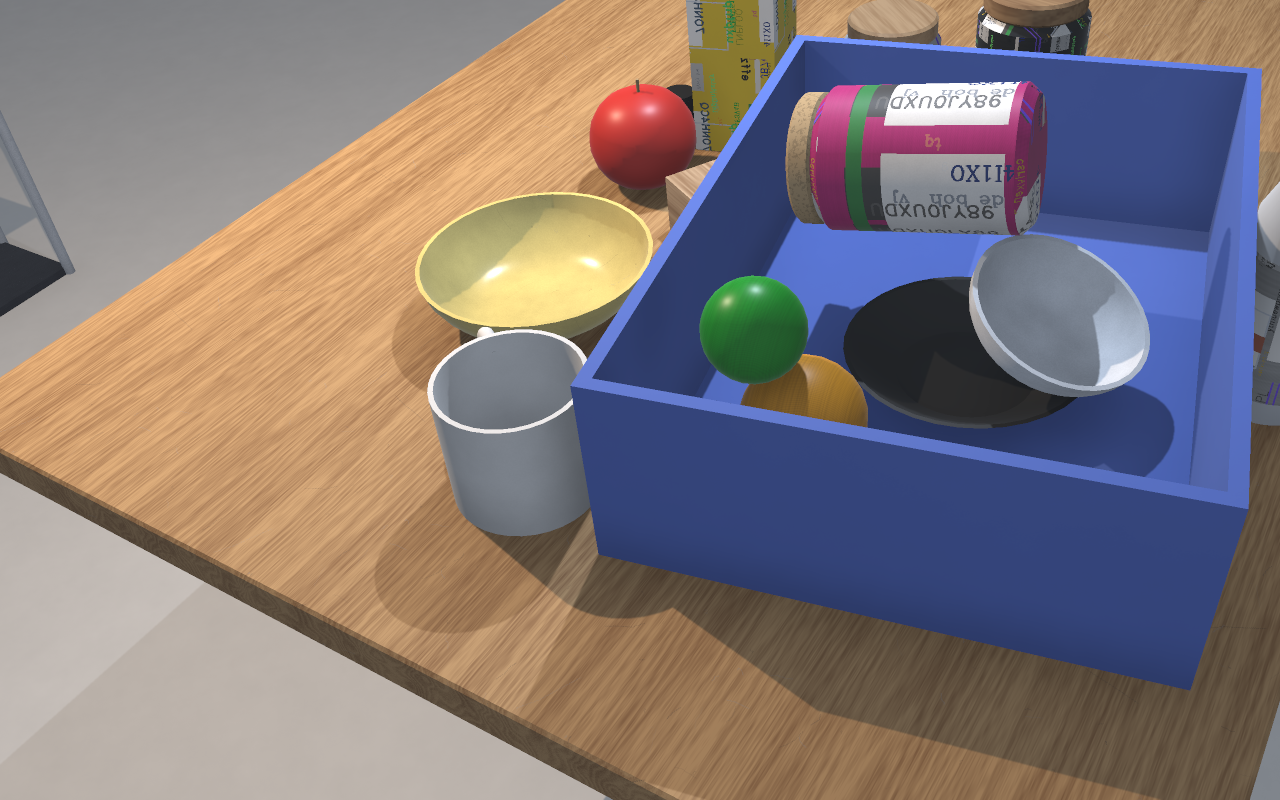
What is the direct line distance between the mug at (517, 461) and the ball at (753, 329) (cm)?
14.3 cm
What is the direct line distance between the bowl at (1057, 316) and the plate at (937, 360) (cm)?
7.5 cm
What is the direct line distance between the spot at (662, 139) and the spot at (511, 245) (cm)?
13.8 cm
What is the direct line distance between the spot at (1268, 621) and the spot at (266, 54) (cm)?
275.9 cm
What is the direct line distance between the spot at (509, 700) and the spot at (1119, 267) (cm)?
50.1 cm
In terms of distance to the camera, which is greater: the plate at (937, 360) or the ball at (753, 329)?
the plate
Distance of the mug at (517, 461) from the lens (cm)?
65.2 cm
Which is farther away in this picture, the spot at (511, 245) or the spot at (266, 54)?
the spot at (266, 54)
